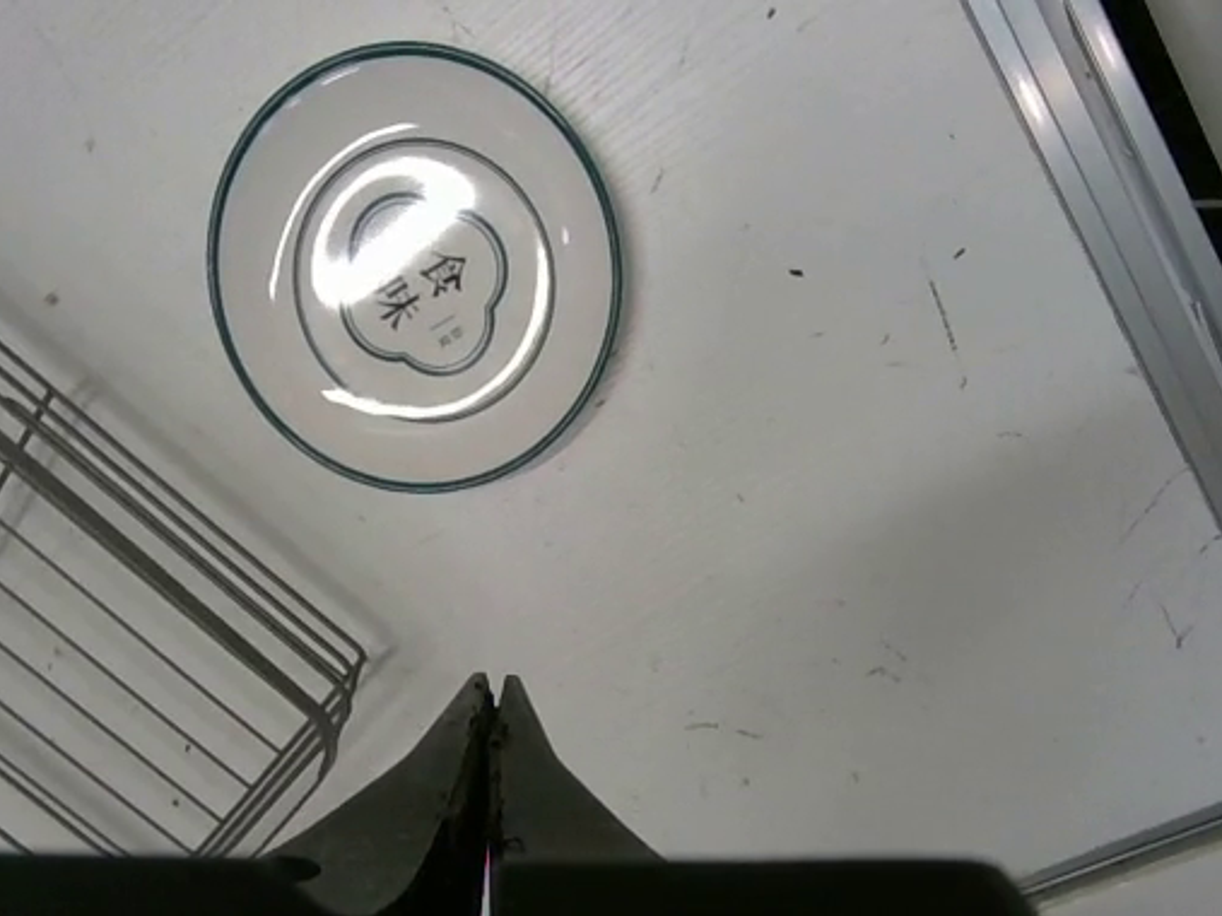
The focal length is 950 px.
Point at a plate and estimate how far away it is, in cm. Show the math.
Position in the image: (413, 254)
Opposite edges: (208, 267), (620, 267)
Apparent size = 620 - 208 = 412 px
True size: about 18.7 cm
Depth = focal length * true size / apparent size = 950 * 18.7 / 412 = 43.1 cm
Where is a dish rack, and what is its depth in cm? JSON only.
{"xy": [27, 656], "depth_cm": 51.8}
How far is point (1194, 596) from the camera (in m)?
0.399
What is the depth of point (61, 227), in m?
0.434
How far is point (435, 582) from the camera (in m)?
0.459
